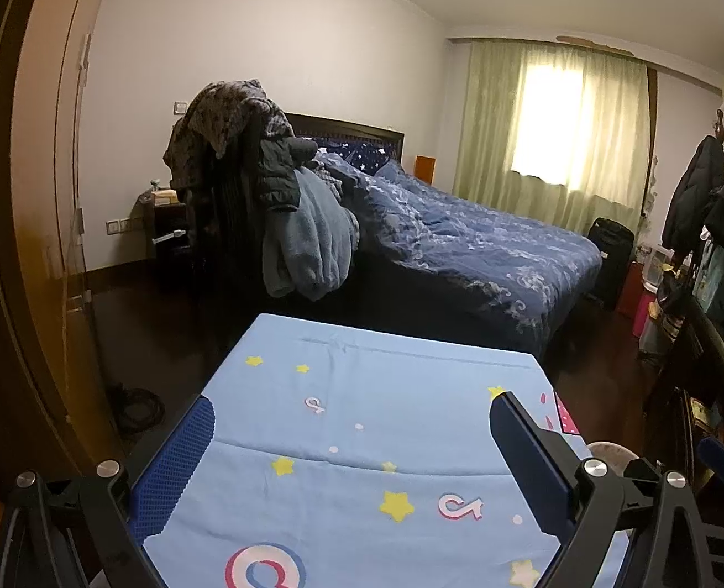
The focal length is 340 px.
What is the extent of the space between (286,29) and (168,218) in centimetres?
168.9

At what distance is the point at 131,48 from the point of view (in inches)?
50.94

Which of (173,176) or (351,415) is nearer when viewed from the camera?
(351,415)

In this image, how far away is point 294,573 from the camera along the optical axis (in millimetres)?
223

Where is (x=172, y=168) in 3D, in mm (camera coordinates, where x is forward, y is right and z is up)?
(911, -604, 405)

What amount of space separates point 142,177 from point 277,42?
1382 millimetres

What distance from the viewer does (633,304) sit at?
227.9 centimetres

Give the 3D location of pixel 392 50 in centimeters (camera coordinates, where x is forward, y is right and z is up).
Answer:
(266.2, 32.0, 235.9)

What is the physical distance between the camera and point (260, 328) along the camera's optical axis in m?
0.607

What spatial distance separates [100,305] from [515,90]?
4.055 metres

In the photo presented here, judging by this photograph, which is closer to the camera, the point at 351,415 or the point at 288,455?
the point at 288,455

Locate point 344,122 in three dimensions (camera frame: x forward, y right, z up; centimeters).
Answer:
(258.5, -13.5, 143.9)

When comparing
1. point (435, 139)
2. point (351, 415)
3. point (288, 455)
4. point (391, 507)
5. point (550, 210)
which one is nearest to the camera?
point (391, 507)

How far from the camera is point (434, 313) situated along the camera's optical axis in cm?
99.4

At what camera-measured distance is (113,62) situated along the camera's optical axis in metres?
1.258

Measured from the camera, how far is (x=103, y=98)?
4.345 feet

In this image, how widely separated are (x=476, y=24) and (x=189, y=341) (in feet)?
13.350

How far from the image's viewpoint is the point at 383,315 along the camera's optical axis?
113.5cm

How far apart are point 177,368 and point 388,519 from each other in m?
1.213

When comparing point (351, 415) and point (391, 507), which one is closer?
point (391, 507)

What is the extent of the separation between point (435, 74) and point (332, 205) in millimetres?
3220

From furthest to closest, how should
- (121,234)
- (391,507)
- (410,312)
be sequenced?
(121,234) → (410,312) → (391,507)

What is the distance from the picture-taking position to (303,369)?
1.691ft
